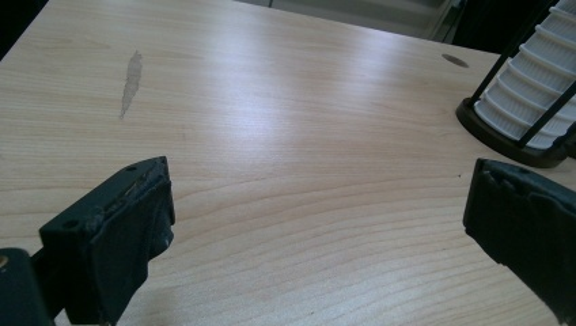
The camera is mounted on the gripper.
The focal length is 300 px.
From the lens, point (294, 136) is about 20.7 cm away.
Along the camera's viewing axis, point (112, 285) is 6.0 cm out.
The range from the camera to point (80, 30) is 23.8 cm.
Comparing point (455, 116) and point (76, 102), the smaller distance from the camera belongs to point (76, 102).
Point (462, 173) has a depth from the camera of 23.2 cm.
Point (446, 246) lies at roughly 16.7 cm from the camera.
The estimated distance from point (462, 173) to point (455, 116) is 10.9 cm.
